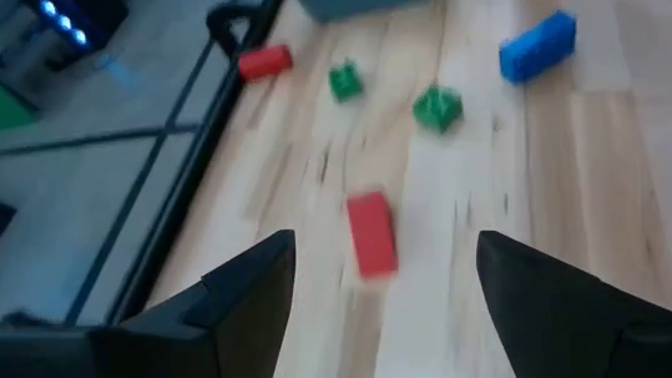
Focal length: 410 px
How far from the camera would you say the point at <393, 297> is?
~0.294 m.

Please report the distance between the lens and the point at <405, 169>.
~0.350 m.

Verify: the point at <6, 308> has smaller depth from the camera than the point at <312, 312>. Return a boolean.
False

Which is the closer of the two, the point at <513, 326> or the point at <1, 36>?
The point at <513, 326>.

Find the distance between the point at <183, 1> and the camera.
~3.089 m.

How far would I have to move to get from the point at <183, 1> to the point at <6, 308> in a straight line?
~2.331 m.

